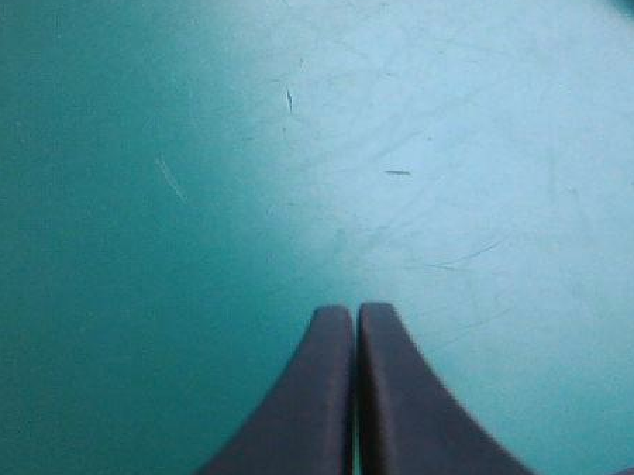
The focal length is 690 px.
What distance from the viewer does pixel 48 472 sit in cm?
25.3

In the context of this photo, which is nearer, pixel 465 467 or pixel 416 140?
pixel 465 467

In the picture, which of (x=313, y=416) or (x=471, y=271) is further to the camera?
(x=471, y=271)

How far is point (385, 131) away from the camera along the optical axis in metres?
0.261

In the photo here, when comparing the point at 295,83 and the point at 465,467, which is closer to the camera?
the point at 465,467

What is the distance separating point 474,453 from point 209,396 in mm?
190

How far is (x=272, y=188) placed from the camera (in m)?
0.260

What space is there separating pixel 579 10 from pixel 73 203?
20.6 cm

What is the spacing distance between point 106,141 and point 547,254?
169 millimetres

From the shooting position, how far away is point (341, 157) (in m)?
0.261

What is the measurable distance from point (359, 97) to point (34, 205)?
0.125 meters

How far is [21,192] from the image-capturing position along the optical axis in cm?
26.0

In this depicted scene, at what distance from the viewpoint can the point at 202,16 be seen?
0.265 meters

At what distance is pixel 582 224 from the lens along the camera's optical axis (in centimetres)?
25.8

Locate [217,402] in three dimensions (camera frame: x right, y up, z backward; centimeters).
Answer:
(-3.5, -5.7, -25.4)

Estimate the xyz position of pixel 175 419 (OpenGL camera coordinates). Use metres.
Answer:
(-0.049, -0.063, -0.254)

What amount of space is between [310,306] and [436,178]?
0.219 ft

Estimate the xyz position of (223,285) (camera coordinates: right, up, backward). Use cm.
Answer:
(-3.4, -1.7, -25.7)

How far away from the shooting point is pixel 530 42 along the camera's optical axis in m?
0.263

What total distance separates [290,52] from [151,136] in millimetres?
61

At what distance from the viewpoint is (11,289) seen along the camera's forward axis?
10.14 inches
